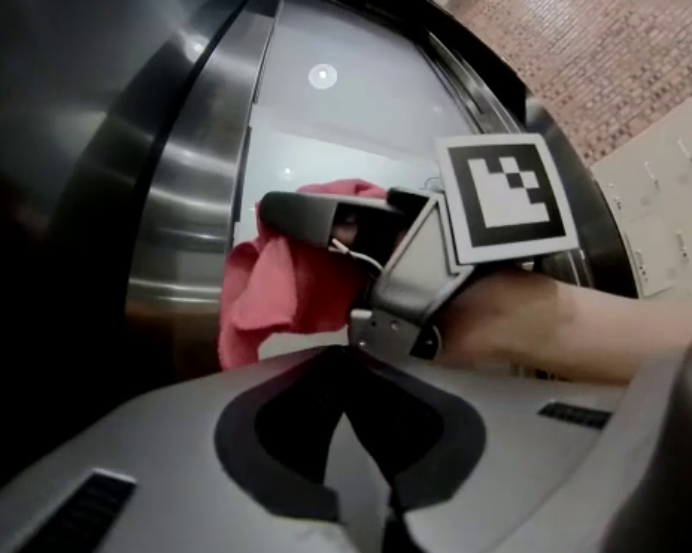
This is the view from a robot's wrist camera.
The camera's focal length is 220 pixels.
How far does the camera sit from the spot at (372, 131)? Answer: Approx. 36.0 centimeters.
Estimate how far from the lens the spot at (361, 105) is. Answer: Approx. 36.9 centimeters.
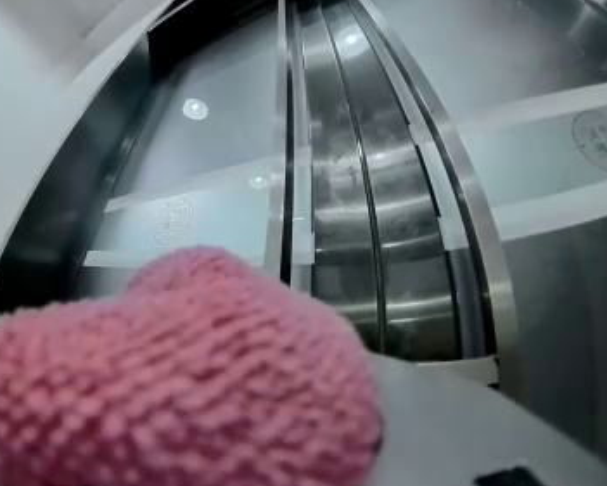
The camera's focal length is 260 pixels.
How far does the camera sit from the spot at (317, 33)? Answer: Approx. 66.2 centimeters.
Estimate how far from the lens the spot at (42, 210) is. Answer: Approx. 55.3 centimeters.
